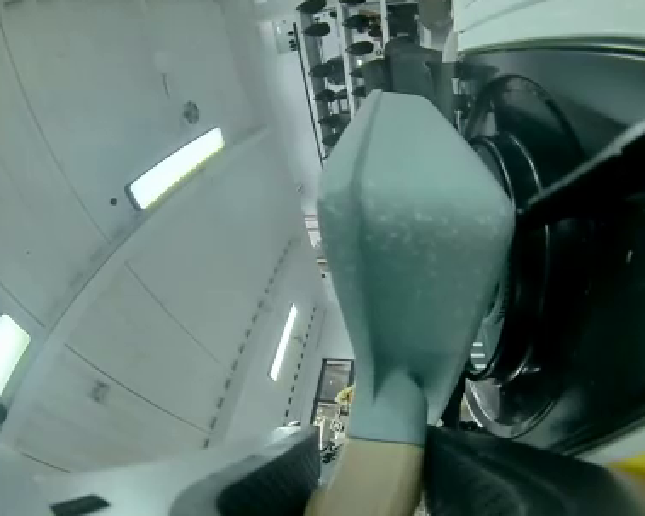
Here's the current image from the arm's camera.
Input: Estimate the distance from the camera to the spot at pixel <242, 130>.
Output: 10.5 feet
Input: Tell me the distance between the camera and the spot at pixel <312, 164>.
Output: 25.1 feet
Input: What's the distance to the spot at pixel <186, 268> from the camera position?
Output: 7.7 feet
